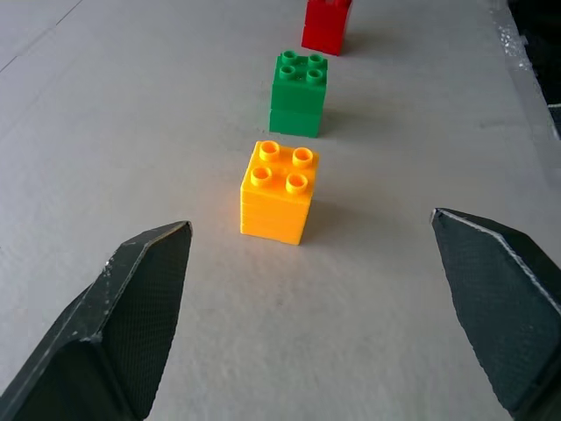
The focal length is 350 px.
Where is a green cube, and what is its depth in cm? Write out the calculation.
Position in the image: (301, 74)
Endpoints: (296, 111), (303, 56)
Apparent size = sqrt((303 - 296)^2 + (111 - 56)^2) = 55 px
Physical size: about 3.2 cm
Depth = focal length * physical size / apparent size = 350 * 3.2 / 55 = 20.4 cm
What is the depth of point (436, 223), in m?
0.10
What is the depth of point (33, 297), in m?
0.15
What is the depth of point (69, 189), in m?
0.18
